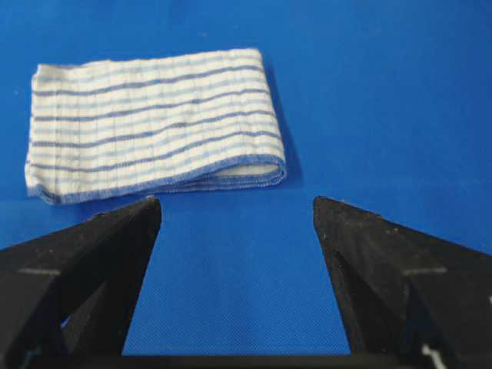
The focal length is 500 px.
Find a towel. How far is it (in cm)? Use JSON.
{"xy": [154, 124], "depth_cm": 38.1}
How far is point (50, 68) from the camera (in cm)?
40.1
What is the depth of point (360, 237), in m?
0.111
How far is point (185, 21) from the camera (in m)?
0.480
